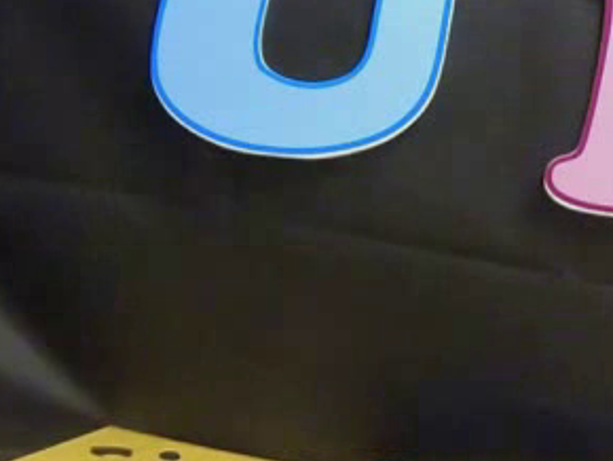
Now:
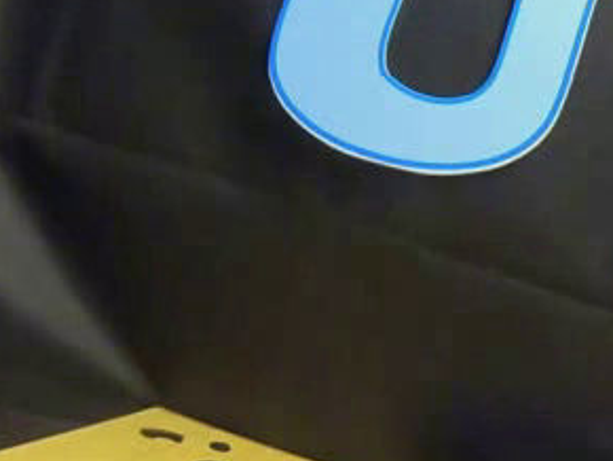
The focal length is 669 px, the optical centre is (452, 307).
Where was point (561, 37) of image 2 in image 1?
[431, 4]
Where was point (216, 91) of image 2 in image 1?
[108, 111]
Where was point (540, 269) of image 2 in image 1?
[446, 237]
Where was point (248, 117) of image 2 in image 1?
[142, 131]
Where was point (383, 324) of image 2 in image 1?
[304, 313]
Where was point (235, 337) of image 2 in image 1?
[167, 346]
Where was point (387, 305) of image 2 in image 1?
[304, 294]
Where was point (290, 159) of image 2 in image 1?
[187, 166]
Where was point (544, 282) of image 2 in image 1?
[453, 249]
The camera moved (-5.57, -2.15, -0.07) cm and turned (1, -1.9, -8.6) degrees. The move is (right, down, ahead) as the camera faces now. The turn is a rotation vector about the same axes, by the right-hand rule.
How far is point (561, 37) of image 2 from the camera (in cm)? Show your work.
Match in image 1: (431, 4)
Lens distortion: too large to triangulate
Estimated depth ≈ 58.4 cm
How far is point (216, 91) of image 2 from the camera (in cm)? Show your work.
Match in image 1: (108, 111)
Lens distortion: too large to triangulate
Estimated depth ≈ 59.4 cm
